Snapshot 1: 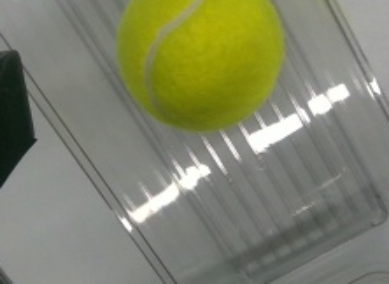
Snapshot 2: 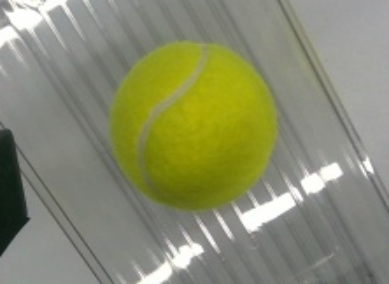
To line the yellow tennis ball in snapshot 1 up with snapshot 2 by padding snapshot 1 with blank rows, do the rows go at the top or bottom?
Top
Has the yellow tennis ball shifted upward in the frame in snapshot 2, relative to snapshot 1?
No
